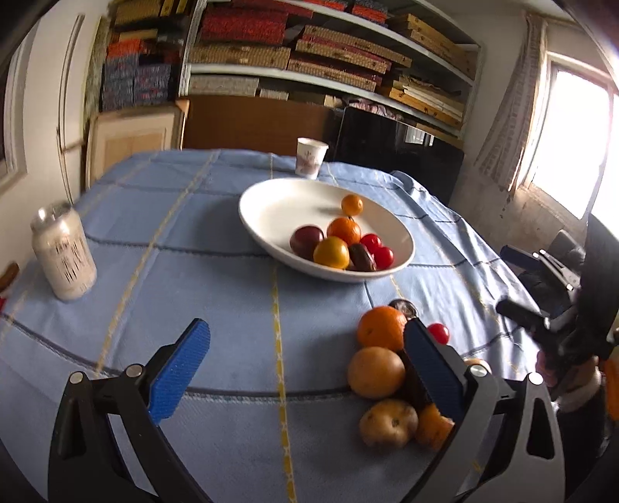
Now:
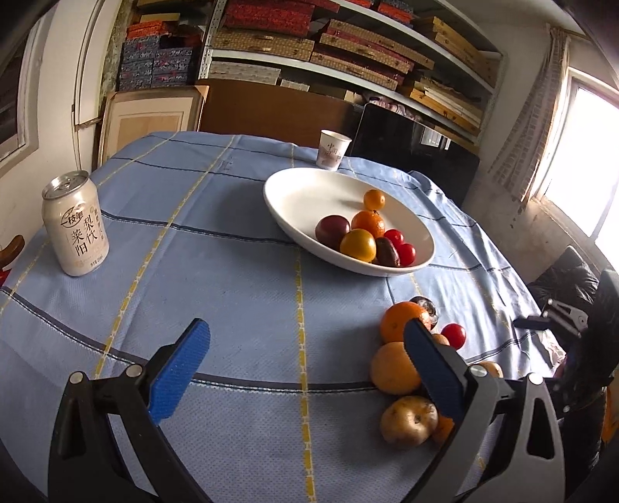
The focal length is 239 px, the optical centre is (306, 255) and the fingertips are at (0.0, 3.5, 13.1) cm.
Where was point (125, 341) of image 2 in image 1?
[116, 359]
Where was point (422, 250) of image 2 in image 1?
[400, 251]
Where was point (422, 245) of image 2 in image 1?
[400, 246]
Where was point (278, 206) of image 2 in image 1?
[253, 220]
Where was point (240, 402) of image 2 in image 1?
[221, 411]
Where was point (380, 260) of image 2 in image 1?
[357, 266]
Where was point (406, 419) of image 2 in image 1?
[384, 423]
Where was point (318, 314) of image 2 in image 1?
[295, 324]
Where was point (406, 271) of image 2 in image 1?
[384, 274]
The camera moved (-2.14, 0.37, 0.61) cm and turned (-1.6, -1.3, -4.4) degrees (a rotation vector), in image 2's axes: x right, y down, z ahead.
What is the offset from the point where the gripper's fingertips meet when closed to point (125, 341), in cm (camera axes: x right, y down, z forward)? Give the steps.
Match in image 1: (116, 359)
Lens distortion: too large to triangulate
Estimated depth ≈ 13.8 cm
Right of the camera ≈ -14.1 cm
Down from the camera ≈ 6.8 cm
Offset = (right, down, depth) − fingertips = (-14.1, 6.8, 13.8) − (0.0, 3.5, 13.1) = (-14.1, 3.3, 0.7) cm
Between the fingers? no
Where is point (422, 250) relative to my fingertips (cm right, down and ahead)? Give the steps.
Match in image 1: (400, 251)
Lens distortion: too large to triangulate
Estimated depth ≈ 31.1 cm
Right of the camera ≈ 16.5 cm
Down from the camera ≈ -0.7 cm
Offset = (right, down, depth) − fingertips = (16.5, -0.7, 31.1) − (0.0, 3.5, 13.1) = (16.5, -4.2, 18.0) cm
Between the fingers? no
